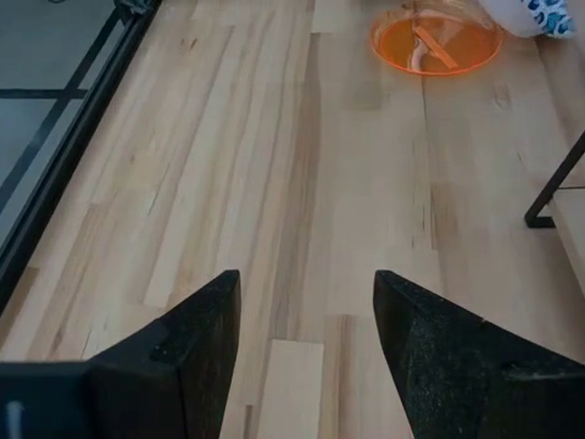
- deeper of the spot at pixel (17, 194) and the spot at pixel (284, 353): spot at pixel (17, 194)
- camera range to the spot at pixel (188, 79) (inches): 20
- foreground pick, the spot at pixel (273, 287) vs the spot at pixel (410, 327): spot at pixel (410, 327)
